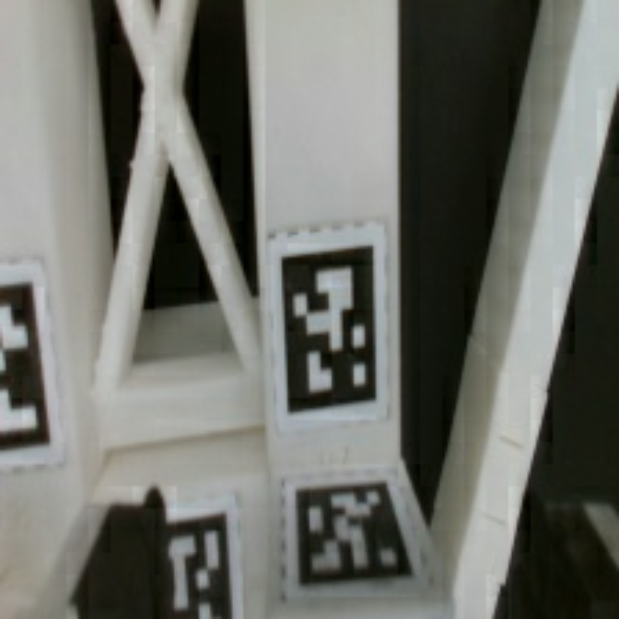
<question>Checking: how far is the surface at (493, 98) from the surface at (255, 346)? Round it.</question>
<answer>14 centimetres.</answer>
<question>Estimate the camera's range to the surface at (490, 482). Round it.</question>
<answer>18 centimetres.</answer>
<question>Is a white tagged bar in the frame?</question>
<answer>Yep.</answer>
